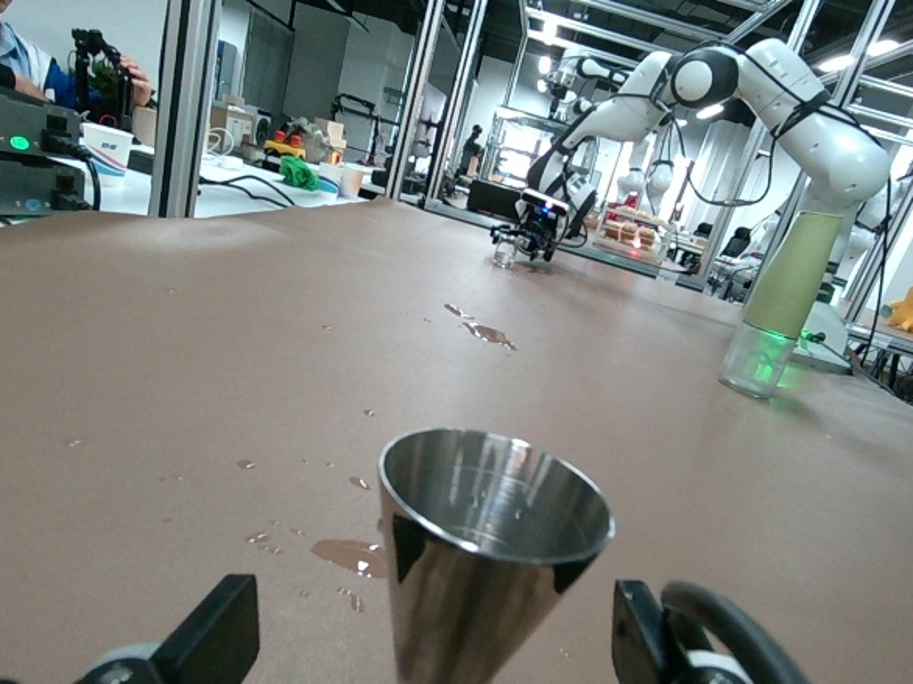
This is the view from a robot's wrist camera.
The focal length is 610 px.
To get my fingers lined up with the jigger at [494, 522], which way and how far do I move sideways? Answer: Around 0.6in right.
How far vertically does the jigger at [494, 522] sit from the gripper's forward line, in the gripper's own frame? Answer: Jog 1.3in up.
